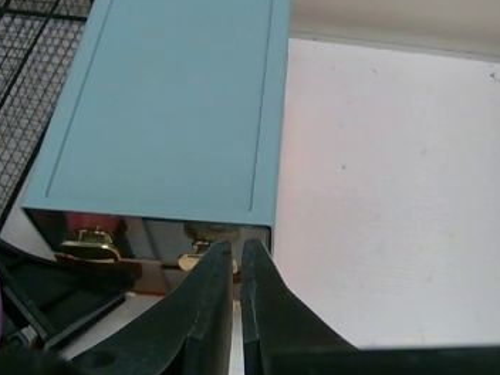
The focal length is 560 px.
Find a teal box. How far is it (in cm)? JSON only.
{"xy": [162, 135], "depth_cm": 38.6}
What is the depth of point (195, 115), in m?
0.395
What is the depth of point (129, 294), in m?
0.460
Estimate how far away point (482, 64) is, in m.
0.623
